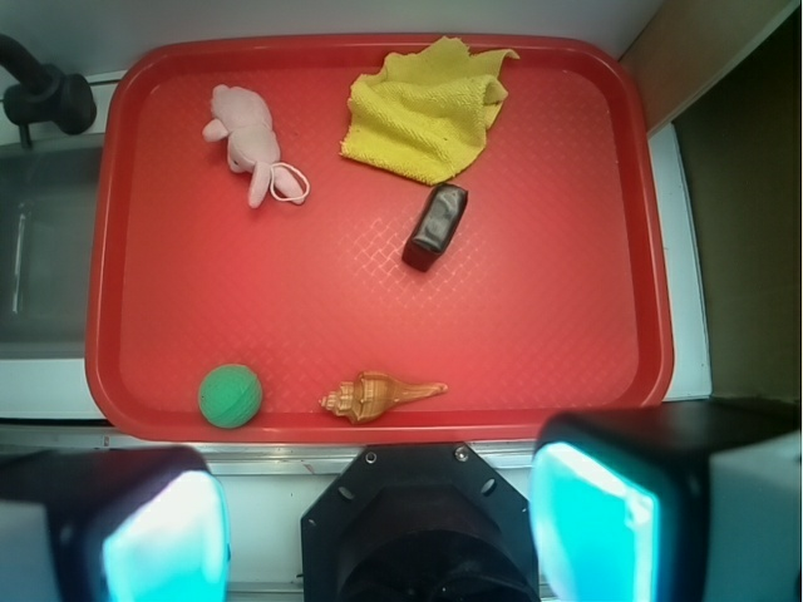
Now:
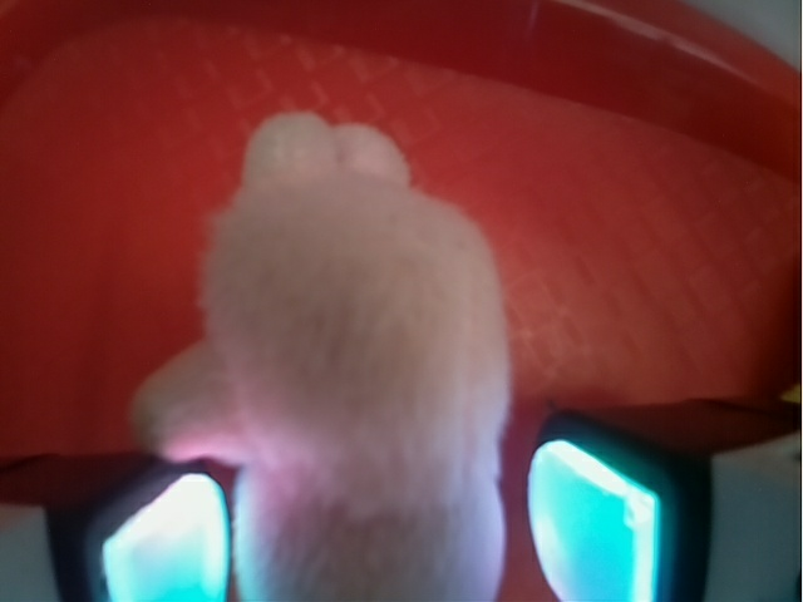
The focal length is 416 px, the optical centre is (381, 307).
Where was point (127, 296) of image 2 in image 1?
[192, 137]
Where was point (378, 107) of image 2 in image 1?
[243, 80]
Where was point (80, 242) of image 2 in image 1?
[177, 129]
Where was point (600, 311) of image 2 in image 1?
[305, 110]
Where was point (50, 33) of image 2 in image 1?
[153, 81]
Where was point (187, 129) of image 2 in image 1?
[198, 97]
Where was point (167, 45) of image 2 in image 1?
[187, 79]
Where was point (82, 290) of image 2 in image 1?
[180, 139]
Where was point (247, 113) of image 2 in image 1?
[212, 90]
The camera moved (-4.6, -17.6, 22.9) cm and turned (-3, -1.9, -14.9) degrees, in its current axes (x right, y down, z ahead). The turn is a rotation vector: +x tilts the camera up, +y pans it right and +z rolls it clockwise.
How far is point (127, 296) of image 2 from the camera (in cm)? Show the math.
Same point in image 1: (192, 137)
Lens distortion: small
With the camera's turn undone = (192, 137) rotated by (3, 1.9, 14.9) degrees = (257, 71)
Parallax in y = 71 - 296 = -225 px
Pixels from centre = 71 - 307 = -236 px
Depth = (focal length · move down - pixels from centre · move ahead) / parallax = (416 · (-17.6) - (-236) · 22.9) / (-225) = (-7321.6 - (-5404.4)) / (-225) = -1917.2 / (-225) = 8.5 cm
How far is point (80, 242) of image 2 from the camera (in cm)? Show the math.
Same point in image 1: (177, 129)
Lens distortion: too large to triangulate
Depth ≈ 7.8 cm
